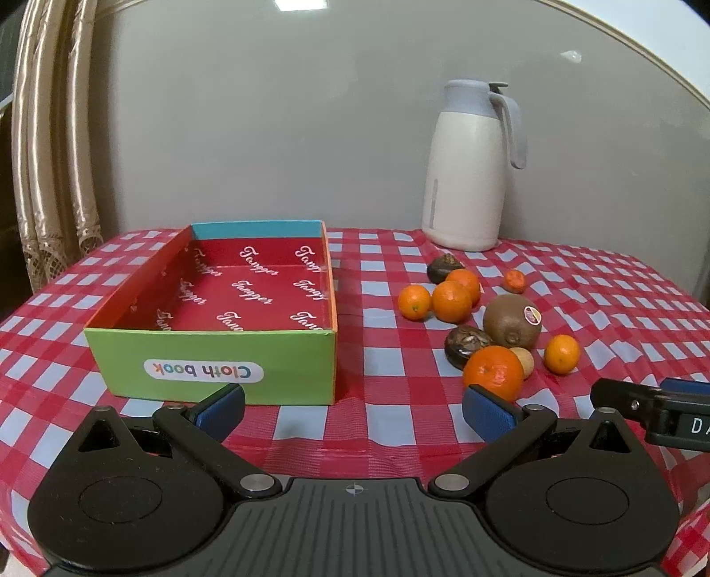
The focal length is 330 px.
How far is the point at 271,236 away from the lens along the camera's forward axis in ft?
1.209

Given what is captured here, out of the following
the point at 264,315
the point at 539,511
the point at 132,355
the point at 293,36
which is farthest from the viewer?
the point at 293,36

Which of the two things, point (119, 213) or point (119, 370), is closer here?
point (119, 370)

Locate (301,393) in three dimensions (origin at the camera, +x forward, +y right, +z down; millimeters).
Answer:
(190, -31, 51)

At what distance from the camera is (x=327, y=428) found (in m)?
0.181

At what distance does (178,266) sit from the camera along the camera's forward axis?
315 mm

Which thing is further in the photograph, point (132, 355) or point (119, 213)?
point (119, 213)

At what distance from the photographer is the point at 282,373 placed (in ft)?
0.593

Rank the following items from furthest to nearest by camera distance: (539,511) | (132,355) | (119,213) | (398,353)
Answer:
(119,213), (398,353), (132,355), (539,511)

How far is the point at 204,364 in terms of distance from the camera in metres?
0.172

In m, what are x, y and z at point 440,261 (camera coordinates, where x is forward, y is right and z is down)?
(0.362, 0.097, -0.051)

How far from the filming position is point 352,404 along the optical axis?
20.0 centimetres

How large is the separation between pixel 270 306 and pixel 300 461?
0.169 m

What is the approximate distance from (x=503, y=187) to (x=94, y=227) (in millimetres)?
748

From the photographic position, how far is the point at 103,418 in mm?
72

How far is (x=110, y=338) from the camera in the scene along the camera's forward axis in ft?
0.513

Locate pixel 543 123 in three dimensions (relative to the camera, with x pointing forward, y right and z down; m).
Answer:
(0.475, 0.353, -0.342)

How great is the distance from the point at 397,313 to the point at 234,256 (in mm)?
204

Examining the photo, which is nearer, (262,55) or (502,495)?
(502,495)

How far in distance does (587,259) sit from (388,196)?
0.386 meters

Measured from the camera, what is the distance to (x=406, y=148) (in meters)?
0.515

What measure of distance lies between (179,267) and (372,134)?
1.242ft

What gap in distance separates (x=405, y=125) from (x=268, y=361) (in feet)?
1.582
